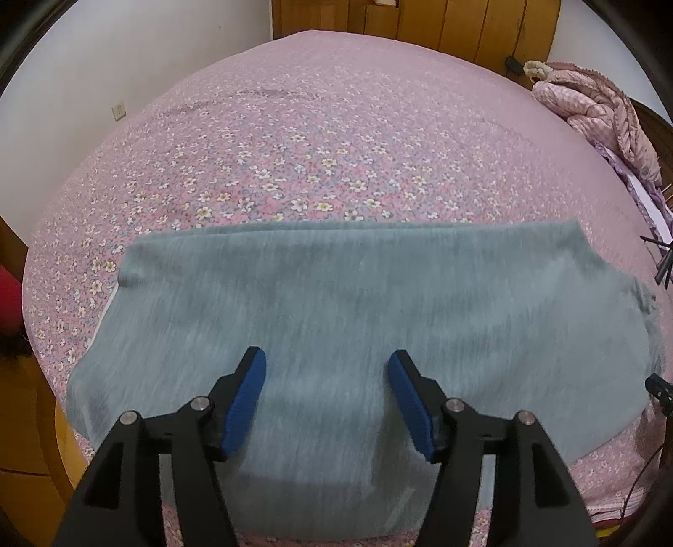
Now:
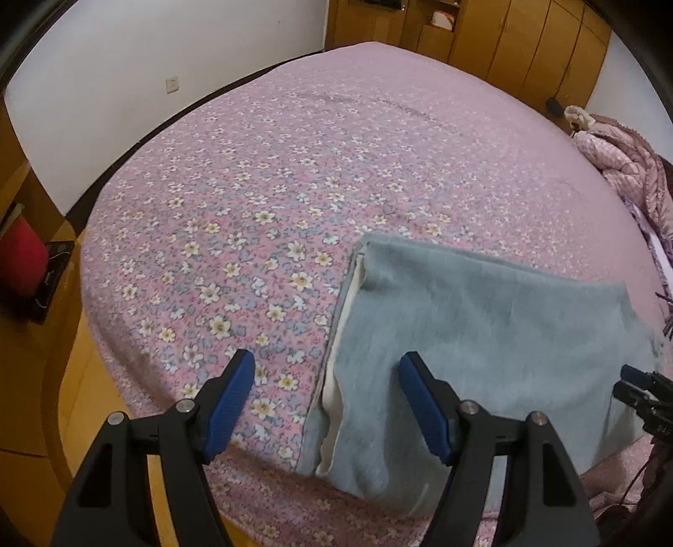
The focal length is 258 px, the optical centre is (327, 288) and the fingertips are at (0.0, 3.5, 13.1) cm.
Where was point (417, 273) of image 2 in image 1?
[160, 264]
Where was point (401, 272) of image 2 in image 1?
[148, 266]
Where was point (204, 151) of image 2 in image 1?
[114, 187]
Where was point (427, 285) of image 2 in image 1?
[166, 274]
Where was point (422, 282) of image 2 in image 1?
[163, 273]
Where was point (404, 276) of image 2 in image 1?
[151, 269]
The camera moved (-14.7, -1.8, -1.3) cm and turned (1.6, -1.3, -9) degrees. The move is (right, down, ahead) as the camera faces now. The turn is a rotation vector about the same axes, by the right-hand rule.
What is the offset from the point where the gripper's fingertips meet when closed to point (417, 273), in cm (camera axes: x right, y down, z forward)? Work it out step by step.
Match in image 1: (160, 264)
Lens distortion: too large to triangulate
Depth ≈ 13.9 cm
Right of the camera ≈ 5.0 cm
Down from the camera ≈ -0.8 cm
From the fingertips = (right, down, depth) − fingertips = (5.0, -0.8, 13.9) − (0.0, 3.5, 13.1) = (5.0, -4.3, 0.8) cm
Between the fingers? no
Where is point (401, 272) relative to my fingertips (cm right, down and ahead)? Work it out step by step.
Match in image 1: (148, 266)
Lens distortion: too large to triangulate
Depth ≈ 13.9 cm
Right of the camera = (x − centre x) × depth ÷ focal length = (401 − 327) × 13.9 ÷ 258 = 4.0 cm
Down from the camera = (y − centre y) × depth ÷ focal length = (272 − 288) × 13.9 ÷ 258 = -0.9 cm
From the fingertips = (right, down, depth) − fingertips = (4.0, -0.9, 13.9) − (0.0, 3.5, 13.1) = (4.0, -4.4, 0.8) cm
Between the fingers? no
